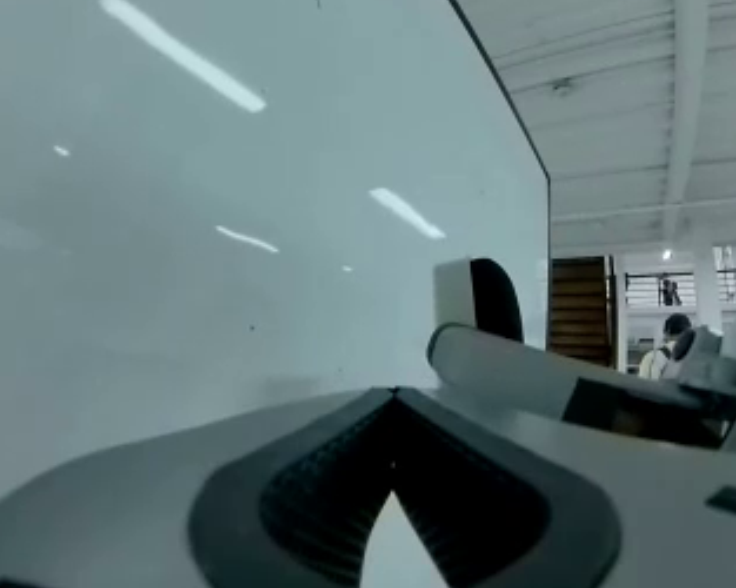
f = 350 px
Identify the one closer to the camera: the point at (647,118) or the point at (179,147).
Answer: The point at (179,147)
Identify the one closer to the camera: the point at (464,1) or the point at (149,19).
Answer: The point at (149,19)
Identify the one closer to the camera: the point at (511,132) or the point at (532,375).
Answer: The point at (532,375)
